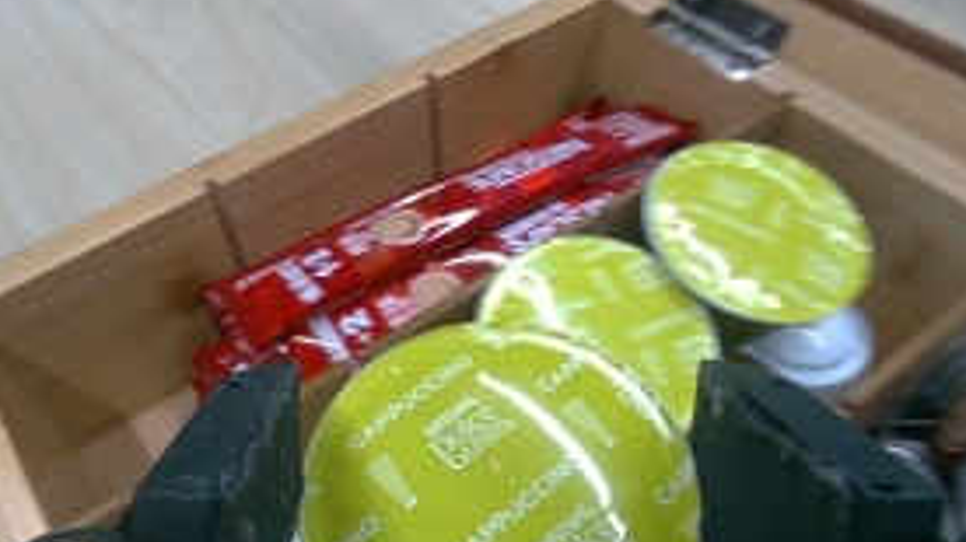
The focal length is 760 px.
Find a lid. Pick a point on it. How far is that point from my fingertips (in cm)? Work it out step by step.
Where the fingertips would meet: pixel (489, 407), depth ≈ 11.2 cm
Lid: pixel (498, 501), depth ≈ 9.4 cm
Ahead = object depth - fingertip depth = 9.4 - 11.2 = -1.8 cm
Right of the fingertips ≈ 0.0 cm
Down from the fingertips ≈ 1.1 cm
Distance = √(ahead² + right² + down²) = √((-1.8)² + 0.0² + 1.1²) = 2.1 cm
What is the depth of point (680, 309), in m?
0.17
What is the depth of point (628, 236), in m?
0.19
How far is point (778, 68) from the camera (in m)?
0.21
